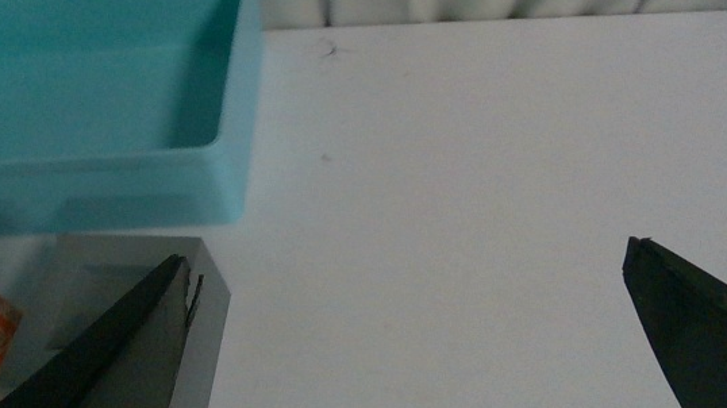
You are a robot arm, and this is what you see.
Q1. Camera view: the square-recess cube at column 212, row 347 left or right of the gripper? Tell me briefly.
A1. I'm going with left.

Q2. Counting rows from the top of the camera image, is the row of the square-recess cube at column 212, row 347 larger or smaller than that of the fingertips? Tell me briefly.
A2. The row number is larger for the square-recess cube at column 212, row 347.

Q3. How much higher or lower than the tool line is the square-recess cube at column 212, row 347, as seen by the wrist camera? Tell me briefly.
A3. Jog 22.6 centimeters down.

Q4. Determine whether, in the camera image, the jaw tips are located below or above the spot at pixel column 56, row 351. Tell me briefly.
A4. In the camera image, the jaw tips are above the spot at pixel column 56, row 351.

